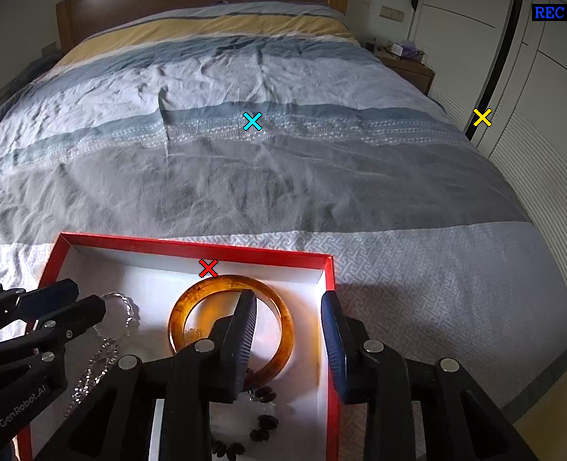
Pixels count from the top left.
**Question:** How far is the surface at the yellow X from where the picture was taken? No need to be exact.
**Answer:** 86 centimeters

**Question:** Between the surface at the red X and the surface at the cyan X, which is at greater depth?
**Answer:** the surface at the cyan X

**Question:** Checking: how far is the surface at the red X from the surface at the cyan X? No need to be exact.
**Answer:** 23 centimeters

